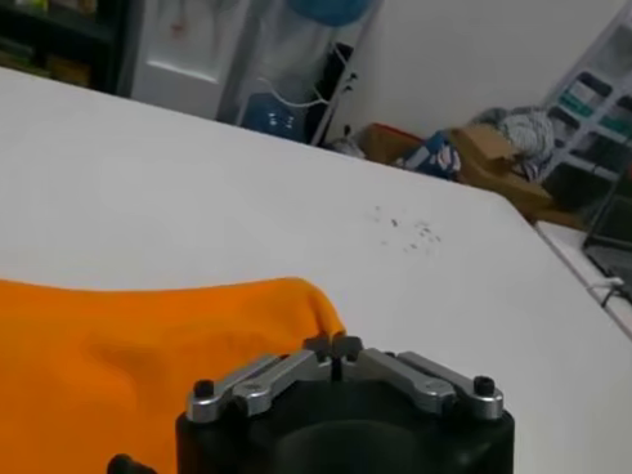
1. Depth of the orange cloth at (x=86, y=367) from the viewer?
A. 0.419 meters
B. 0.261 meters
B
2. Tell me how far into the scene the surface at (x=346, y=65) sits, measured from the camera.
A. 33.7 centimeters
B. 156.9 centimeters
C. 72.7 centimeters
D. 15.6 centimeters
B
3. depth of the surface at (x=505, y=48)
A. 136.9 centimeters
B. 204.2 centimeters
B
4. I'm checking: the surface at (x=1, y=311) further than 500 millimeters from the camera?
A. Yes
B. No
B
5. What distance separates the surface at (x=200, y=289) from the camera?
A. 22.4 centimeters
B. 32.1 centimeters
B
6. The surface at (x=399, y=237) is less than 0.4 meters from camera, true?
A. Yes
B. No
B
